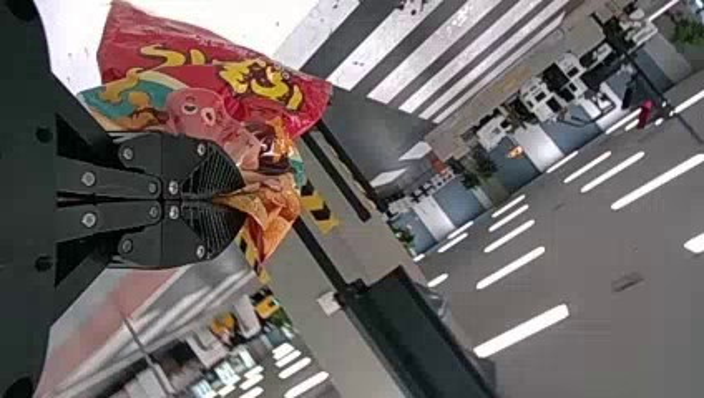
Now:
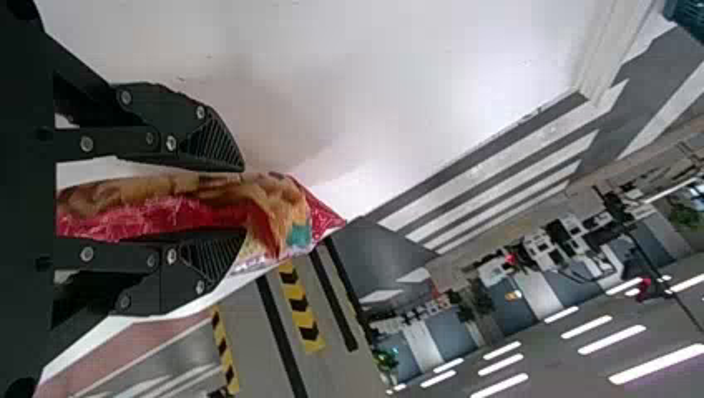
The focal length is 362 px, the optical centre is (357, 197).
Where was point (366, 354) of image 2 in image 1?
[379, 220]
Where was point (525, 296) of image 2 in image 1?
[526, 151]
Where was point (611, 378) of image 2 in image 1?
[612, 206]
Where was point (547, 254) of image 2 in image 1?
[544, 103]
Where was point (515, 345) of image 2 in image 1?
[520, 199]
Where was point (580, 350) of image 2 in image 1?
[582, 189]
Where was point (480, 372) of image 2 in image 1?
[490, 228]
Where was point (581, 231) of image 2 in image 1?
[579, 71]
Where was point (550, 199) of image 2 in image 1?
[545, 40]
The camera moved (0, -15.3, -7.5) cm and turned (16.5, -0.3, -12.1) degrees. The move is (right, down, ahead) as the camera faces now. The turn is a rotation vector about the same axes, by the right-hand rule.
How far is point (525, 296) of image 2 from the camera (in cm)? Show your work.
Match in image 1: (526, 151)
Lens distortion: small
With the camera's turn undone = (526, 151) rotated by (-16.5, 0.3, 12.1) degrees = (526, 293)
Parallax in y = 293 − 296 = -3 px, too small to triangulate
Estimated depth ≈ 1269.7 cm
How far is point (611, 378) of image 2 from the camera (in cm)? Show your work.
Match in image 1: (612, 206)
Lens distortion: small
With the camera's turn undone = (612, 206) rotated by (-16.5, 0.3, 12.1) degrees = (614, 373)
Parallax in y = 373 − 378 = -5 px, too small to triangulate
Estimated depth ≈ 498.1 cm
